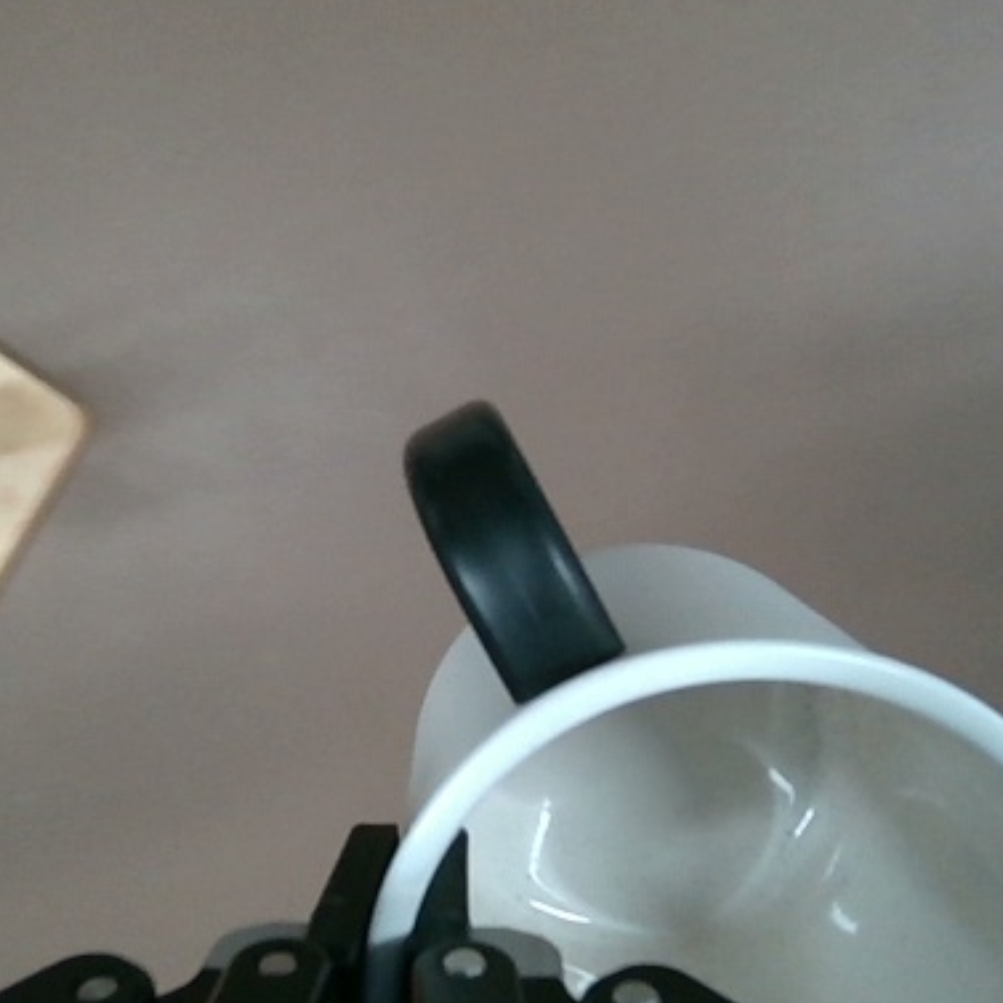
The handle and the cup: which is further from the camera?
The cup.

Give me a length estimate for the handle. Give it in inches.
Approx. 1.4 inches.

How much is the width of the handle, in inches?
Approx. 0.6 inches.

dist the cup at column 778, row 868 to the handle at column 498, row 546, in inches?
Approx. 4.6 inches.

